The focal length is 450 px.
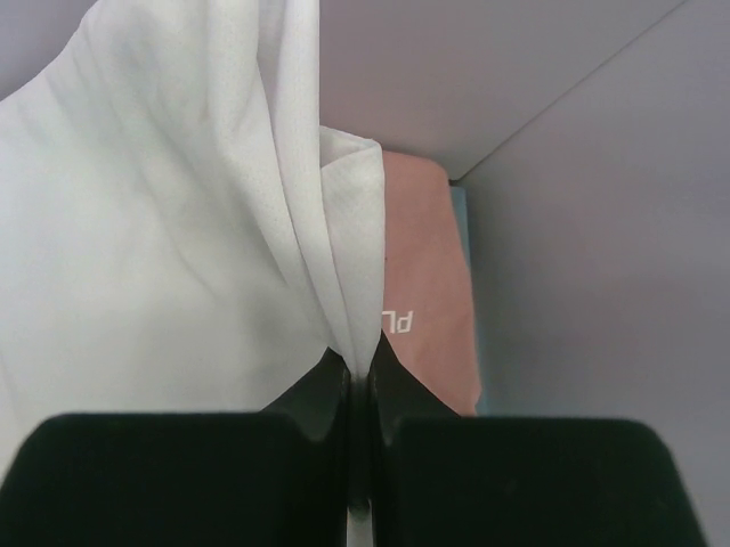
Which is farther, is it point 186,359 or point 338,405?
point 186,359

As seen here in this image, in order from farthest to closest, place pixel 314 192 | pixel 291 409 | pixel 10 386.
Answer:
pixel 10 386
pixel 314 192
pixel 291 409

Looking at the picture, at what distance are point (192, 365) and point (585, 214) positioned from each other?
22.1cm

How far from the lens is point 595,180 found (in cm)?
24.5

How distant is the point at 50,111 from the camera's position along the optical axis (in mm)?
185

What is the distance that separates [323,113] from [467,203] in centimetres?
15.2

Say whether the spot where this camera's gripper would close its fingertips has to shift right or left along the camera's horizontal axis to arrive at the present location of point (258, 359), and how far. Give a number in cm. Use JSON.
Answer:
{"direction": "left", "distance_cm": 4.4}

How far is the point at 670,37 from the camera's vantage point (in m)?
0.203

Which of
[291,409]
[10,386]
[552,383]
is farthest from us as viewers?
[552,383]

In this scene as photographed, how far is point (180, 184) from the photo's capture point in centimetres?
18.6

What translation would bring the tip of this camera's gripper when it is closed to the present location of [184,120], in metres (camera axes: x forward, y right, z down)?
(0.025, -0.069, -0.081)

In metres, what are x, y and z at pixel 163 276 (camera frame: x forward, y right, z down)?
(0.195, -0.088, -0.001)

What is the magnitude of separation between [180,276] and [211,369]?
1.70 inches

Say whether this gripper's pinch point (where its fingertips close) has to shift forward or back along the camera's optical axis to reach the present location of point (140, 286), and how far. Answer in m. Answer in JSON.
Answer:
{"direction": "forward", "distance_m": 0.045}

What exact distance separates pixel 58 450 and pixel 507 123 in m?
0.300

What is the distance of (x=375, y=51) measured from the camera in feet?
0.682

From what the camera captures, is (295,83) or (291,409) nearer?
(291,409)

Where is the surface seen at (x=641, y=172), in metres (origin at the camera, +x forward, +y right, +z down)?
(0.220, 0.137, -0.053)

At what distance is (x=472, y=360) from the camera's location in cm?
28.5

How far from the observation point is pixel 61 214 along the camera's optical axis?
0.190 meters

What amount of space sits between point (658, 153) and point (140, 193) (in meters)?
0.239

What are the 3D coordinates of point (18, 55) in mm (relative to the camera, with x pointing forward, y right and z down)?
(190, -148, -95)

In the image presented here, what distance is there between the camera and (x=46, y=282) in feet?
0.617

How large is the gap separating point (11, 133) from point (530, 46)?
0.236 metres

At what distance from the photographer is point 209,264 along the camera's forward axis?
0.192 metres

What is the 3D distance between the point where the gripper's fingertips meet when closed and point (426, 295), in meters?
0.137

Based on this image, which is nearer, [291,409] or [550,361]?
[291,409]
